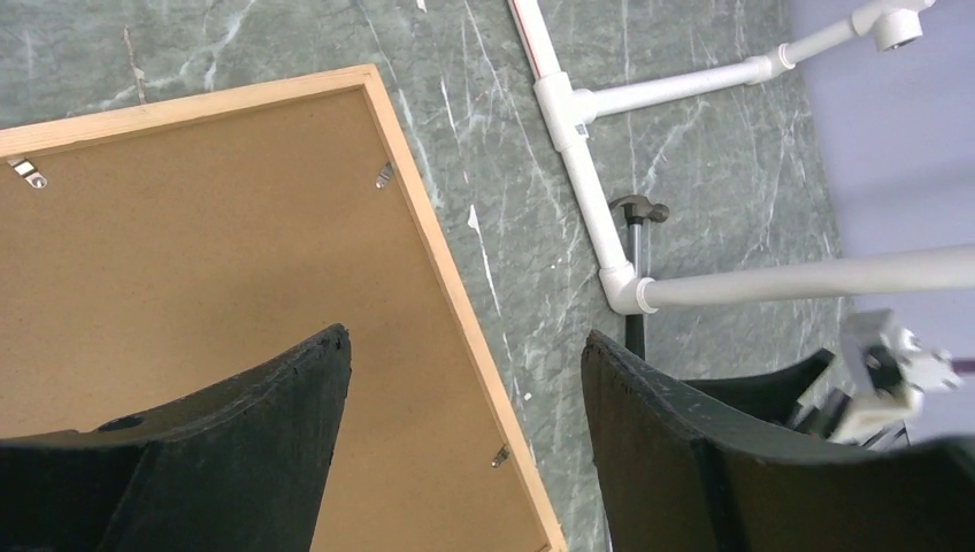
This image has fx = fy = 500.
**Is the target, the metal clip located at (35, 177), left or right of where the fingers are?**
Confirmed: left.

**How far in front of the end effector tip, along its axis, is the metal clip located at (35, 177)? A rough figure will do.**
Roughly 6 in.

